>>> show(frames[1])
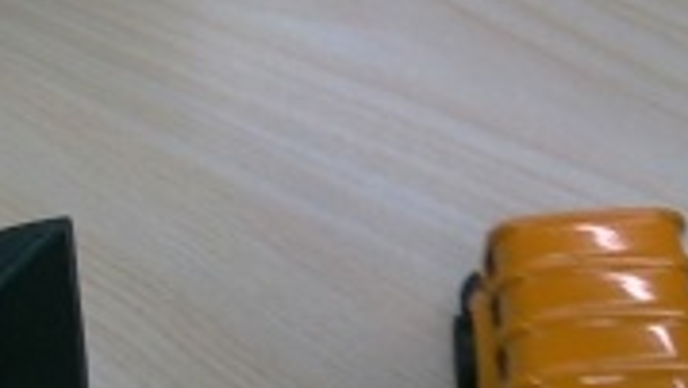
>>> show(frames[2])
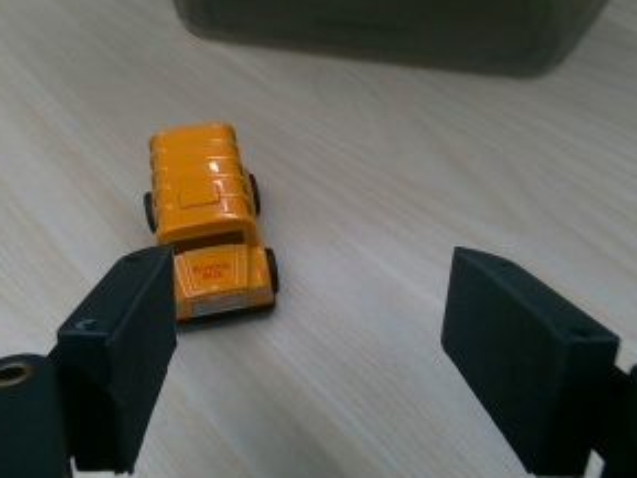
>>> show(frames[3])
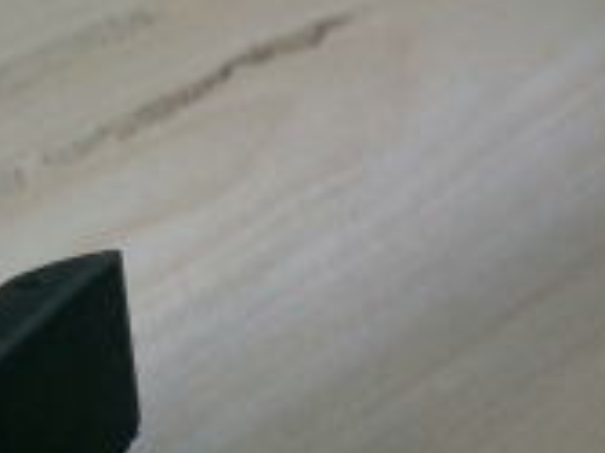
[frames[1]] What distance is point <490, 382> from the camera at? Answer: 12.3 cm
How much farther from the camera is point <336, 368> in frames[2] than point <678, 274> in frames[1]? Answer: 3.8 cm
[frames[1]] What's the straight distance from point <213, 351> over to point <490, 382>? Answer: 5.5 cm
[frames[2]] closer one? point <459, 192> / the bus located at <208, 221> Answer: The bus located at <208, 221>
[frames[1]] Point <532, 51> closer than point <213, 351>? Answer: No
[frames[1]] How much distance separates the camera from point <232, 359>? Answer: 15.3 cm
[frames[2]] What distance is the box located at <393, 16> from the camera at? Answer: 22.6 cm
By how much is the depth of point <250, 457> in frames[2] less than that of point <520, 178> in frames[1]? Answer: 2.7 cm
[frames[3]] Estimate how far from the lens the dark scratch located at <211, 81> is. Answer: 16.5 cm
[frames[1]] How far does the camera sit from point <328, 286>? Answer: 15.8 cm
